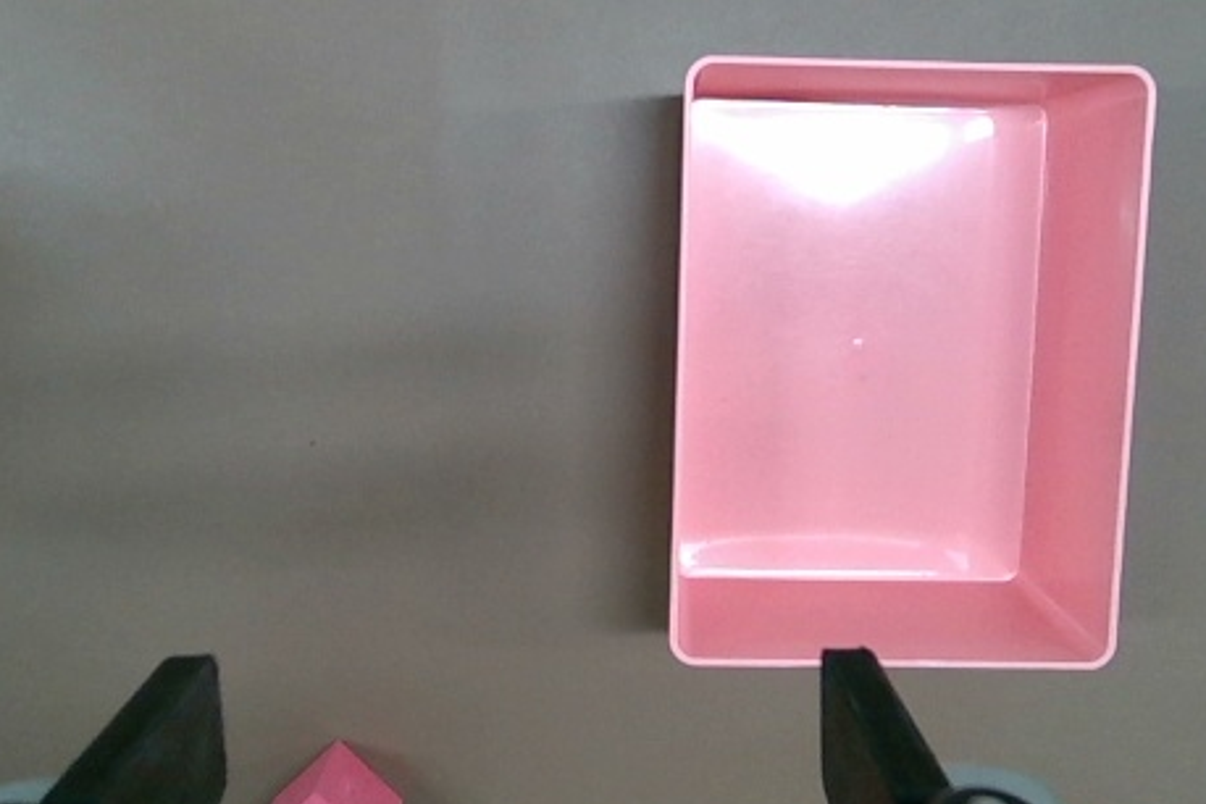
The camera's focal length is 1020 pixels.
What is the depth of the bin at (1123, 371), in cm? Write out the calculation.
Real span ≈ 25.4 cm
Opposite edges: (675, 361), (1132, 371)
Span in pixels = √((1132 - 675)² + (371 - 361)²) = 457 px
Depth = focal length × real span / span in pixels = 1020 × 25.4 / 457 = 56.7 cm
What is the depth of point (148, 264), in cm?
62.5
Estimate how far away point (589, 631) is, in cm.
65.1
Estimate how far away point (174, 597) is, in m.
0.648
